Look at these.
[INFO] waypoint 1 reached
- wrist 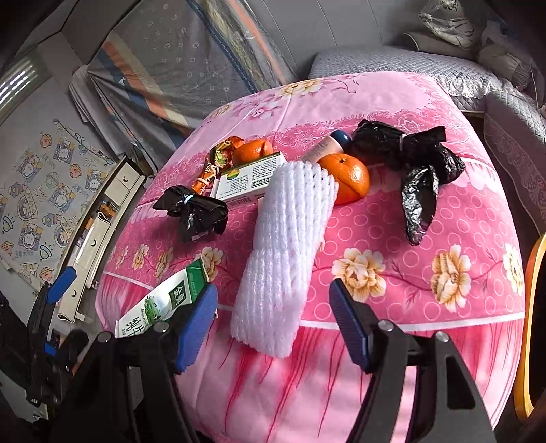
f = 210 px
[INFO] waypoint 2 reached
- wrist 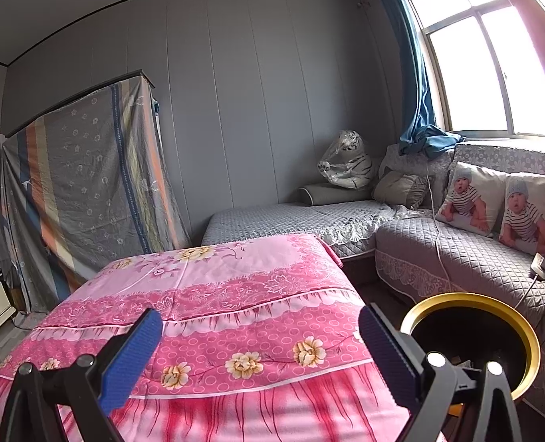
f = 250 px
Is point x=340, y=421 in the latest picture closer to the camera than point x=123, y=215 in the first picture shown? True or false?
true

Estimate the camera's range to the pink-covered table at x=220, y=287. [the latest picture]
about 48.9cm

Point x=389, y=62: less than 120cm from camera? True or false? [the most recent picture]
false

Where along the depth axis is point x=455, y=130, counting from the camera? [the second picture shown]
about 161.7cm

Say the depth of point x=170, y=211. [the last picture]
about 158.0cm

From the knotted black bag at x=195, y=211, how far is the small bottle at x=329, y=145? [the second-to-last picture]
about 18.5cm

